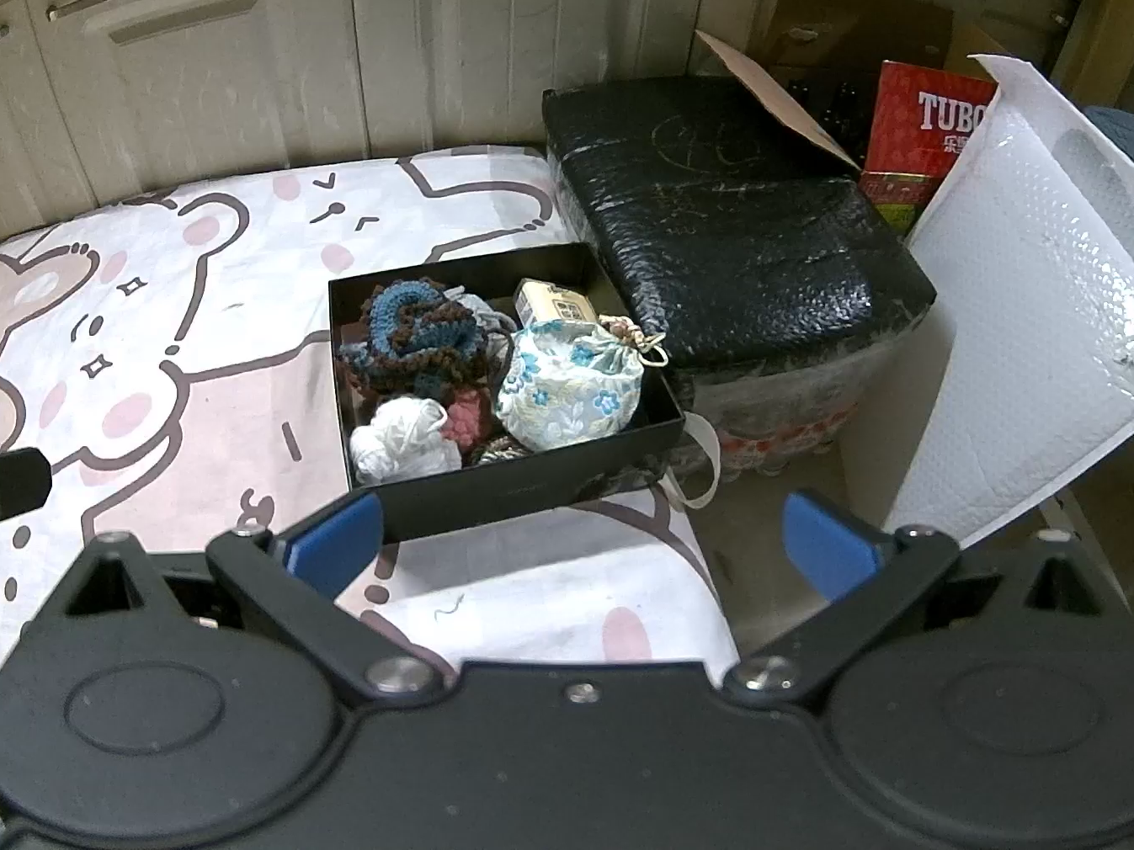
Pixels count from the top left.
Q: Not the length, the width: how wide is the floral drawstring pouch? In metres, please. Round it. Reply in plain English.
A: 0.08 m, roughly.
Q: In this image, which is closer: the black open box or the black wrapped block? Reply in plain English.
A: the black open box
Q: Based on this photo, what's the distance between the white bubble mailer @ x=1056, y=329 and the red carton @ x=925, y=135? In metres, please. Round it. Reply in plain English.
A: ~0.24 m
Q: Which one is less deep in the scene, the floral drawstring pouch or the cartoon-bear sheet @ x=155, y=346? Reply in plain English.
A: The floral drawstring pouch is closer to the camera.
